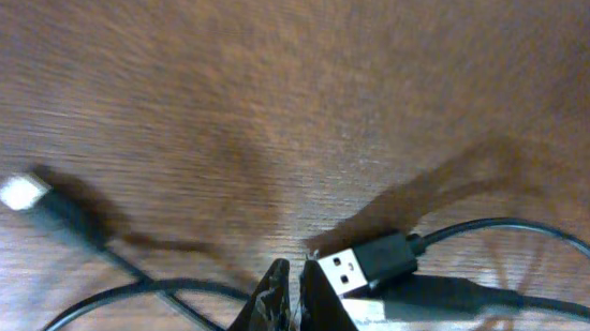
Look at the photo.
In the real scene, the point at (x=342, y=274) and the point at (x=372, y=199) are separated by 27 mm, point to point.
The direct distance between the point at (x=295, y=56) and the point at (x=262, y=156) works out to 32 mm.
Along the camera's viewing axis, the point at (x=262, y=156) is 107 mm out.
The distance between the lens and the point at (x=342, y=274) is 116 mm.
